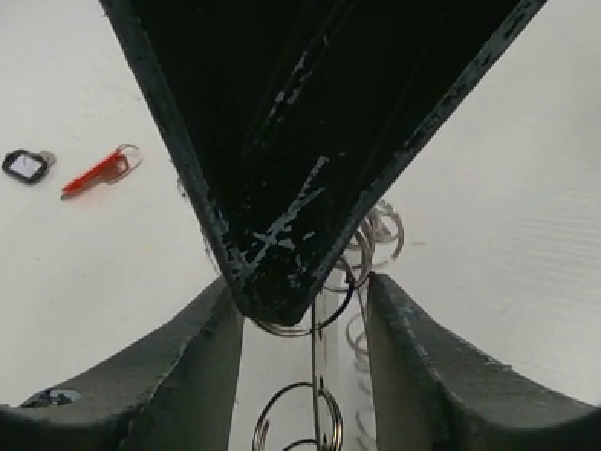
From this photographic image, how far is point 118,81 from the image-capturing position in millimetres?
484

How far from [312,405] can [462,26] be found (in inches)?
8.88

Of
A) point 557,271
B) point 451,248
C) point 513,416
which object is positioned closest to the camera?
point 513,416

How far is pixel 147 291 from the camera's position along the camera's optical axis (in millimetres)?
347

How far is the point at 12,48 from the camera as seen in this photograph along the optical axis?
565mm

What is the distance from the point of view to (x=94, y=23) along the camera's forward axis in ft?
1.820

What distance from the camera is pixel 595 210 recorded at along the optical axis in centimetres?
30.5

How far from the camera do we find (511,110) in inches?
14.15

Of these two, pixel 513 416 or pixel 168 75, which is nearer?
pixel 513 416

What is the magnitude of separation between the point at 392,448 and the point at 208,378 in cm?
3.5

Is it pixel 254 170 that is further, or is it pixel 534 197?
pixel 534 197

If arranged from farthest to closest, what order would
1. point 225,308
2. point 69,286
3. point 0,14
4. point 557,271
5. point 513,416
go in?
point 0,14 → point 69,286 → point 557,271 → point 225,308 → point 513,416

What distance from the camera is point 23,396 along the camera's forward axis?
0.325 meters

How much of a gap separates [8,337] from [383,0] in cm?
33.8

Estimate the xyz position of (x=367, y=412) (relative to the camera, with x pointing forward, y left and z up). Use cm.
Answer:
(27.3, -3.1, -8.4)

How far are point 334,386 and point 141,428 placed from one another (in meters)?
0.231

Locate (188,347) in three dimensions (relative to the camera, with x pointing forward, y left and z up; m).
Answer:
(0.096, 0.018, -0.019)

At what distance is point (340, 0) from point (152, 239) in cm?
30.5

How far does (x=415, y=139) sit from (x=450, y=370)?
0.037 metres

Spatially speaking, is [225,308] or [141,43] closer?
[141,43]

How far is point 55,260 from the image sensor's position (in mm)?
381

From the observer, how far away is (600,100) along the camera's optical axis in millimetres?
347

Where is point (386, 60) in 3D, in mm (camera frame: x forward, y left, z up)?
(91, -13, 25)
